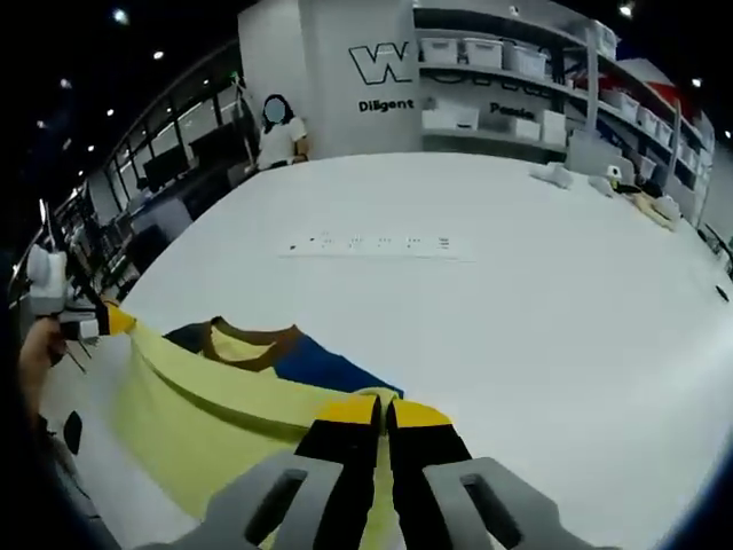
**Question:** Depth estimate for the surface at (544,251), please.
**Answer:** 29.7 cm

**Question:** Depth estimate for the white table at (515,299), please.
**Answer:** 24.1 cm

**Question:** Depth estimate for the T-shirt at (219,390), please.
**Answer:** 14.0 cm

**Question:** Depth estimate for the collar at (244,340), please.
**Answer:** 22.8 cm

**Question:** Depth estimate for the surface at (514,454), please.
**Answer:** 13.0 cm

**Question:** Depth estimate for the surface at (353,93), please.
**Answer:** 178.1 cm

